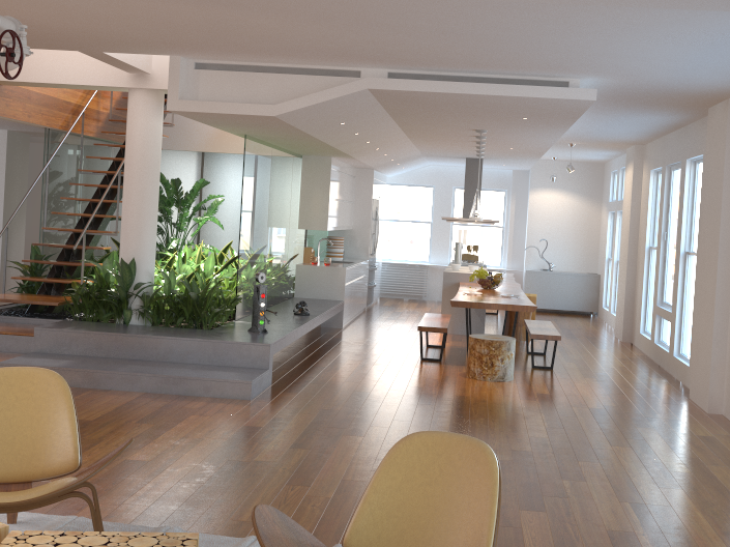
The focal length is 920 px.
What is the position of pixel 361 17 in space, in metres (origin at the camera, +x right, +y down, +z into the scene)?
(-0.02, -1.54, 5.46)

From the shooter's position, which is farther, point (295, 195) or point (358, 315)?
point (358, 315)

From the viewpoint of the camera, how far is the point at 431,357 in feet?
33.2

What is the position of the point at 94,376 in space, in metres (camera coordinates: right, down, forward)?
(-2.16, 0.82, 7.55)

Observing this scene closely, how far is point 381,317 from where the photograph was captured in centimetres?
1387

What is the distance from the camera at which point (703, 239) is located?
8.24m

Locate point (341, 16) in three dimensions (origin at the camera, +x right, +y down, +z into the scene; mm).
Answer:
(-143, -1546, 5475)

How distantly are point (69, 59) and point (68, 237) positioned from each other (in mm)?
2169

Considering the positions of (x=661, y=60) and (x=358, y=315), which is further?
(x=358, y=315)

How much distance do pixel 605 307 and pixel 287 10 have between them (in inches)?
440

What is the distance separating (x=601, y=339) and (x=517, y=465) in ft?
23.7

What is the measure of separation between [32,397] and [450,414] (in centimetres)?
372

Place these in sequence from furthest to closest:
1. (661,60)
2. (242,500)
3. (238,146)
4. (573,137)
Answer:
1. (238,146)
2. (573,137)
3. (661,60)
4. (242,500)

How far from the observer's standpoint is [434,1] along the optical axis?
4.93 meters

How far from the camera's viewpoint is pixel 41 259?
9879 millimetres

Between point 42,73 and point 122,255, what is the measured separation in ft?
6.11

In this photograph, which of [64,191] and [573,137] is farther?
[573,137]

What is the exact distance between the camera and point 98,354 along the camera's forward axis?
26.8 feet

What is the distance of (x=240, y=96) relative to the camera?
7.50 m

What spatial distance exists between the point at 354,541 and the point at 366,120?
6.21m

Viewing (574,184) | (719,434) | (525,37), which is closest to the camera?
(525,37)

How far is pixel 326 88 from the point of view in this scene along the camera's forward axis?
7414mm

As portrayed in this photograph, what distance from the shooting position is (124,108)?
40.0 feet
